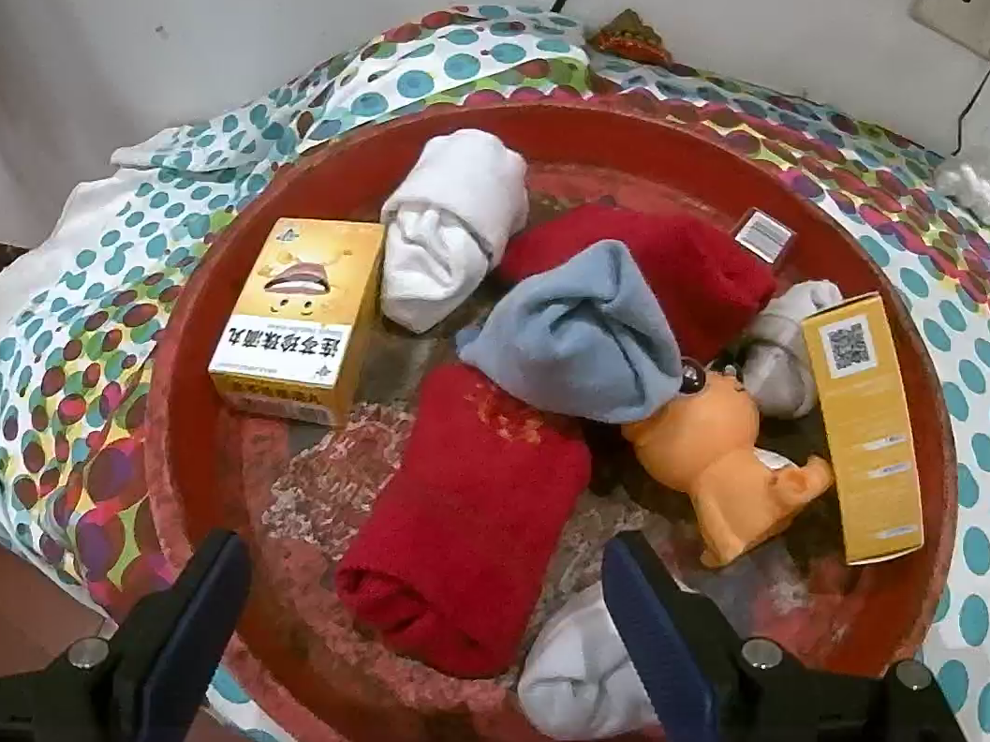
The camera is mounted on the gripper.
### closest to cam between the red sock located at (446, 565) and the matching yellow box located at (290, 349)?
Of the matching yellow box located at (290, 349) and the red sock located at (446, 565), the one nearer the lens is the red sock.

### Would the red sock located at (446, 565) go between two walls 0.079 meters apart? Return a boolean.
True

